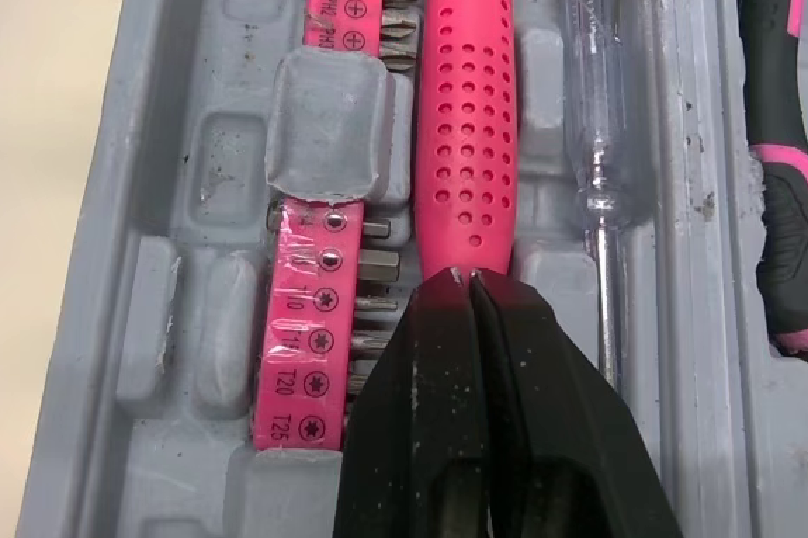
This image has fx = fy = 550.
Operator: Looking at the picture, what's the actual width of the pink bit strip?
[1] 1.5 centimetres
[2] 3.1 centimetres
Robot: [1] 1.5 centimetres
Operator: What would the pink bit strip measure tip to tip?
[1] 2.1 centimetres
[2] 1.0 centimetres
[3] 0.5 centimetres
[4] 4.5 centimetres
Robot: [4] 4.5 centimetres
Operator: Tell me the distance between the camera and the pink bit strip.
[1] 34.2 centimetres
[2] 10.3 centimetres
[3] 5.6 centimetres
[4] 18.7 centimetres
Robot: [2] 10.3 centimetres
